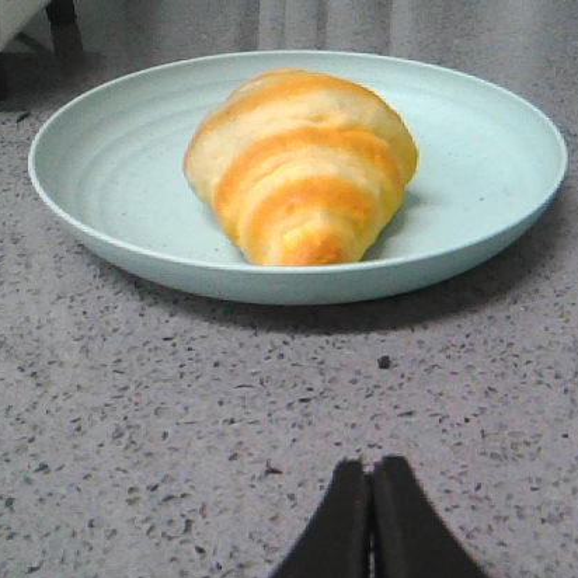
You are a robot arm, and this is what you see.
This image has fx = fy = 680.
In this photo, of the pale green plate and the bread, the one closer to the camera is the bread.
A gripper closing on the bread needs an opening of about 7 cm.
